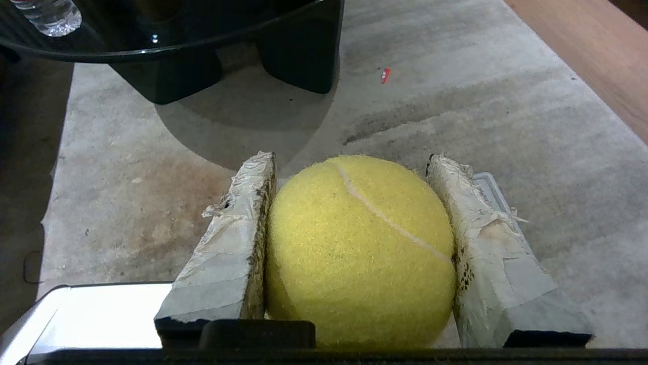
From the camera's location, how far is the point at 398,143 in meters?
0.860

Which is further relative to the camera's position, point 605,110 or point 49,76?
point 49,76

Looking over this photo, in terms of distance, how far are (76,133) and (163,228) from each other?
0.468 m

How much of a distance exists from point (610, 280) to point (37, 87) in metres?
1.684

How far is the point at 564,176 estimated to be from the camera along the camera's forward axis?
30.62 inches

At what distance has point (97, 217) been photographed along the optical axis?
32.64 inches

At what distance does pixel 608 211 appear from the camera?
728 mm

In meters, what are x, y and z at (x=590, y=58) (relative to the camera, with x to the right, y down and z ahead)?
(0.795, -0.377, 0.962)

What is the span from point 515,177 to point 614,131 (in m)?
0.312

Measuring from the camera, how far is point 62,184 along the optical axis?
0.887 meters

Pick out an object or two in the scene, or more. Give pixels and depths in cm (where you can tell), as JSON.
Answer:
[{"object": "tennis ball", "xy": [359, 248]}, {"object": "black table", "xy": [167, 40]}, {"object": "rug", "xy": [455, 111], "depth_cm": 89.5}]

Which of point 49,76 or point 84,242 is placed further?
point 49,76

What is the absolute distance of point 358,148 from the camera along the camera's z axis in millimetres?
849

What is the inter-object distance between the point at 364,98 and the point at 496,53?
0.443 m

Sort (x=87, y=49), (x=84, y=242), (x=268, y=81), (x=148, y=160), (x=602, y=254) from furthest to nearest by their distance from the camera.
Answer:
1. (x=268, y=81)
2. (x=148, y=160)
3. (x=84, y=242)
4. (x=602, y=254)
5. (x=87, y=49)

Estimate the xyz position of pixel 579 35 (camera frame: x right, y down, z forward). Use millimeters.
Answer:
(800, -466, 1009)

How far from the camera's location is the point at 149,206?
831 millimetres

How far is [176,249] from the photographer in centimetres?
77.0
